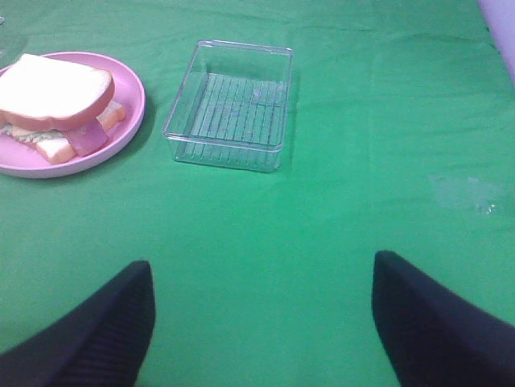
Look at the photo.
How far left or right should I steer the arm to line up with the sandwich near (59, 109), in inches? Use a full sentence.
The lateral move that lines the hand up with the sandwich near (59, 109) is 8.1 inches to the left.
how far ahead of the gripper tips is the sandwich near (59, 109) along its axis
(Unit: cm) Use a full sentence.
The axial distance from the jaws to the sandwich near (59, 109) is 33.6 centimeters.
